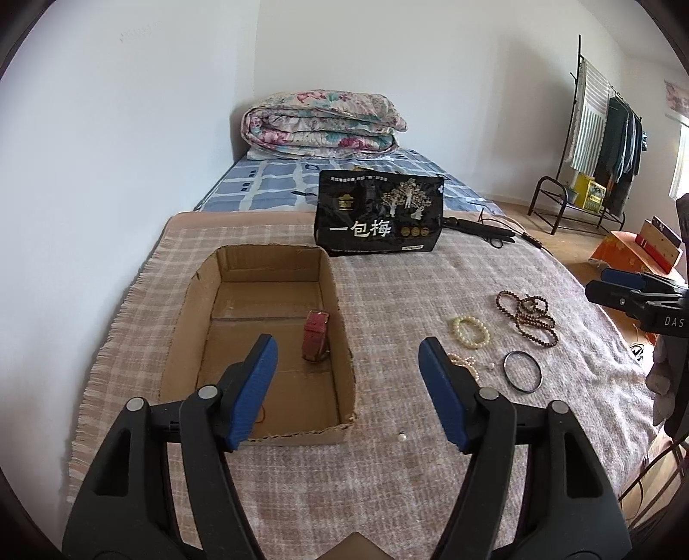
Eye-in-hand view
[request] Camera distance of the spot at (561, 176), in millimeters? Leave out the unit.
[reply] 1579
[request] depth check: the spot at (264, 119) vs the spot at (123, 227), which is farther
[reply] spot at (264, 119)
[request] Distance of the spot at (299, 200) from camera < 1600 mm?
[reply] yep
